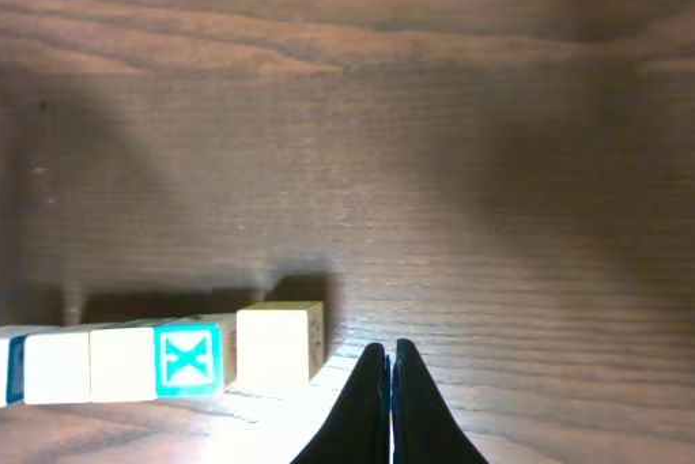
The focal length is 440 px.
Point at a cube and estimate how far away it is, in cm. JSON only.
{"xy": [193, 340], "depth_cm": 18.2}
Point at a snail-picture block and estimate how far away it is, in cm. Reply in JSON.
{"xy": [282, 353], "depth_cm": 17.8}
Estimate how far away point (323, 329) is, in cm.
20.6
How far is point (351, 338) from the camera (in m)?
0.206
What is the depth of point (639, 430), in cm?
19.0
